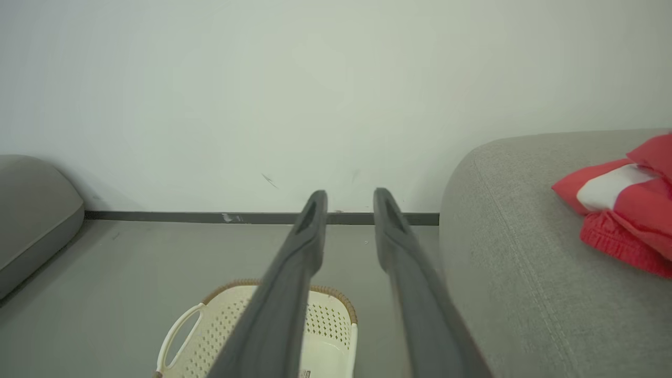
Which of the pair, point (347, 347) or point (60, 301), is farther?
point (60, 301)

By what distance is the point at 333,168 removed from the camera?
0.679m

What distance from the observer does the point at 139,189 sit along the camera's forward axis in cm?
88.2

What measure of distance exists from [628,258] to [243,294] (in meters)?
0.536

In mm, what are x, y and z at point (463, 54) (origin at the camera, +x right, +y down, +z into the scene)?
(227, -241, 467)

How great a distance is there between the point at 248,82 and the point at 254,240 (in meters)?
0.457

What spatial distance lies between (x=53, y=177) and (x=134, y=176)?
0.309 metres

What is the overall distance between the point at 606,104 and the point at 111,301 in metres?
1.224

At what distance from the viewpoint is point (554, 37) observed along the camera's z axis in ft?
1.387

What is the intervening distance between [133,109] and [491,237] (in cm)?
86.2

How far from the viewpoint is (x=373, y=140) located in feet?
1.998

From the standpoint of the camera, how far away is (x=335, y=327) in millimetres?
478

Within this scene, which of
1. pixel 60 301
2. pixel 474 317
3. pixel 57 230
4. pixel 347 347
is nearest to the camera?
pixel 474 317

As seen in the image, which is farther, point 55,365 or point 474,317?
point 55,365

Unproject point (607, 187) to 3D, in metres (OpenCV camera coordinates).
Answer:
(0.221, -0.001, 0.208)

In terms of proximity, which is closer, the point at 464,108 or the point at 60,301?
the point at 464,108

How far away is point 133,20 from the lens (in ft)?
1.769

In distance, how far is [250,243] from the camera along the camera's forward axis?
795mm

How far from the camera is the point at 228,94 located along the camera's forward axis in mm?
607

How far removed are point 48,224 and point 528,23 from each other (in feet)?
4.455

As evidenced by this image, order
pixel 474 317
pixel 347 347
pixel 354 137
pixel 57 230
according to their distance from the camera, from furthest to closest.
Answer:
pixel 57 230, pixel 354 137, pixel 347 347, pixel 474 317

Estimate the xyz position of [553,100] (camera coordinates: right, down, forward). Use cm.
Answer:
(40.6, -16.5, 48.3)

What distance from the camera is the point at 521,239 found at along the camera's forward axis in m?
0.267
